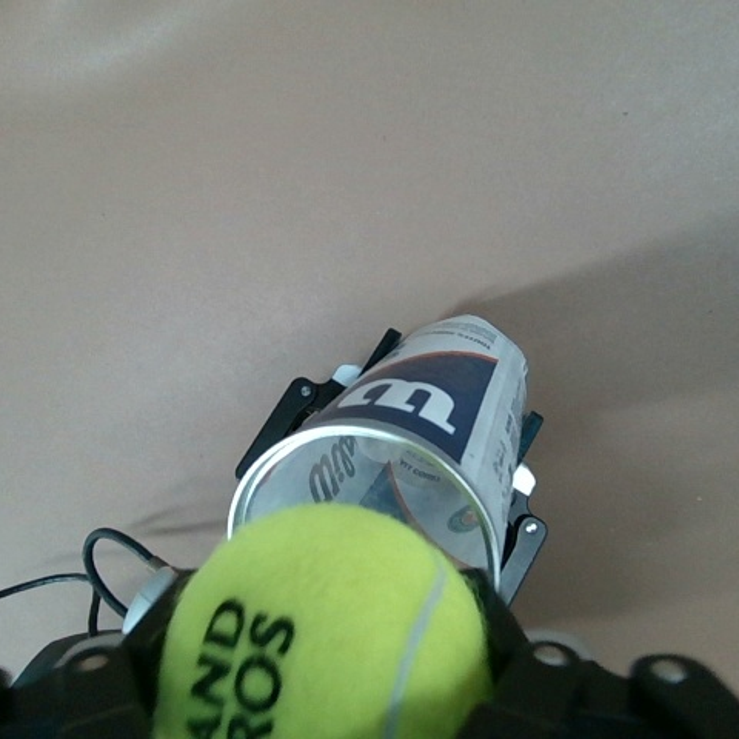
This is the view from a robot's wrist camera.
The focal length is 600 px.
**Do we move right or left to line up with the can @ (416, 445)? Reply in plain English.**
Hmm, right.

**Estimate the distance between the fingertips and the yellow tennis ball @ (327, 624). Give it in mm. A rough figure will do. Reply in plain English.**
My estimate: 58 millimeters.

